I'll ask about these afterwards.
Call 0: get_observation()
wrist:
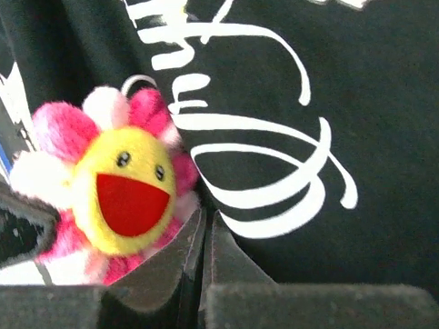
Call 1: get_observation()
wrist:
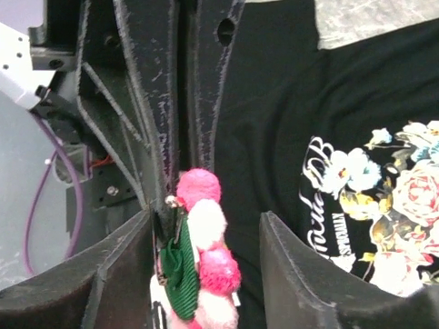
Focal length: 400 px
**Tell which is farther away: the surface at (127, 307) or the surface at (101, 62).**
the surface at (101, 62)

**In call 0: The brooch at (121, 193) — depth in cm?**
around 12.0 cm

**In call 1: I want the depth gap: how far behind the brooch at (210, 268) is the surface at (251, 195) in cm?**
around 33.2 cm

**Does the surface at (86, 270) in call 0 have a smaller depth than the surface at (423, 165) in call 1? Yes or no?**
yes

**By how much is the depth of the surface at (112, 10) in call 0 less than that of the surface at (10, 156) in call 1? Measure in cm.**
47.8 cm

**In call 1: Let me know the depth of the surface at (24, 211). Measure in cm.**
around 56.2 cm

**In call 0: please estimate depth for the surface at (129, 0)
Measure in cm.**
around 12.6 cm

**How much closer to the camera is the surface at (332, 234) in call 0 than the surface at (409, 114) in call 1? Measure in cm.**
31.1 cm

